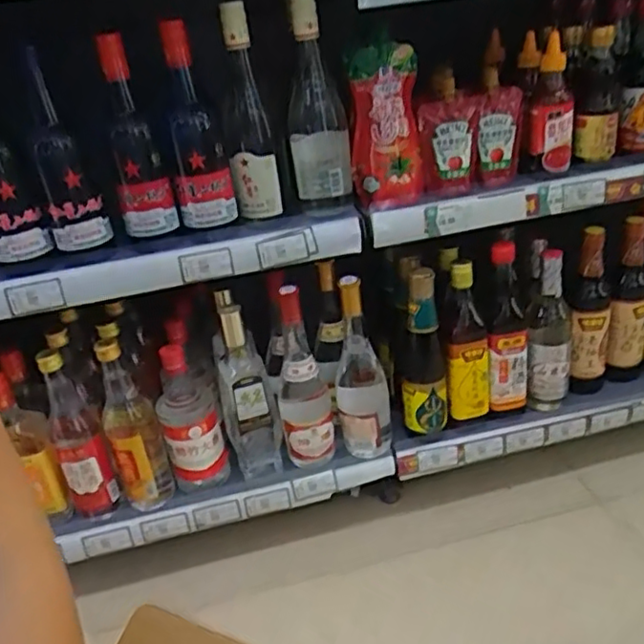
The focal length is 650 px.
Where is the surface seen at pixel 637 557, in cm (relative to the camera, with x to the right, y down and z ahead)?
(42.1, 31.4, 86.2)

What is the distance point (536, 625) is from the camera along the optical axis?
32.41 inches

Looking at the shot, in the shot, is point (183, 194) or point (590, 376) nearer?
point (183, 194)

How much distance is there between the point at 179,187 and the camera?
772 millimetres

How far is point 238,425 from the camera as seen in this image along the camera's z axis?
2.845 feet

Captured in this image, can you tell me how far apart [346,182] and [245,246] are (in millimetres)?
154

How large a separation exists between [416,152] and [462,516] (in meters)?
0.54

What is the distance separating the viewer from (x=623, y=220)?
35.98 inches

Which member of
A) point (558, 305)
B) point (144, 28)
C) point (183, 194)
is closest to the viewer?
point (144, 28)

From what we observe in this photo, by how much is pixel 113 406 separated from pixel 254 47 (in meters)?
0.48

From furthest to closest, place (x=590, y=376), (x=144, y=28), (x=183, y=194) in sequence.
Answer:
(x=590, y=376), (x=183, y=194), (x=144, y=28)

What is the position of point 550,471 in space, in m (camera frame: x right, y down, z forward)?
(0.368, 0.241, 1.042)

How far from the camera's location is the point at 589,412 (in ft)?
3.20

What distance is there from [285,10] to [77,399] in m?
0.54

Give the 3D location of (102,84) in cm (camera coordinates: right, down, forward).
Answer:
(-24.3, -26.3, 71.8)

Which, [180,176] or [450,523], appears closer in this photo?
[180,176]

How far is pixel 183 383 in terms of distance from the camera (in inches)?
33.84

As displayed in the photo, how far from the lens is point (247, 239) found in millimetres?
797

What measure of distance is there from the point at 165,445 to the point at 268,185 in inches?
14.80

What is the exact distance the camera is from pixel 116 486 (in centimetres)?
87.7

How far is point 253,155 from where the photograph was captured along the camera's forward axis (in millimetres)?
764

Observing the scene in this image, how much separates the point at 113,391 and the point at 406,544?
1.559 ft

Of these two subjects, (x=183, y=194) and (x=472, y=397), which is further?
(x=472, y=397)
